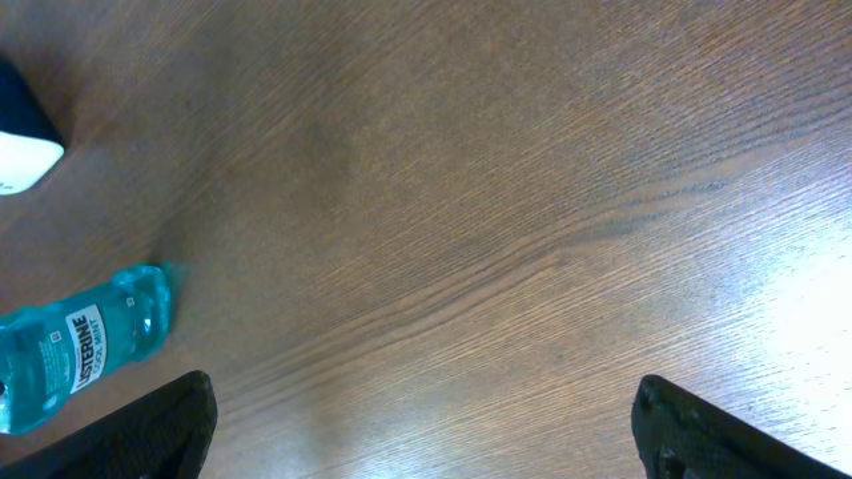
[request] Sideways direction to move the gripper away from the white barcode scanner located at [31, 140]?
[reply] Right.
[request] From the mouthwash bottle located at [69, 341] to the white barcode scanner located at [31, 140]: what is the 3D move in camera-relative left/right, up/down and forward/back? Use cm.
[reply] 8.6 cm to the left / 14.4 cm up / 6.7 cm forward.
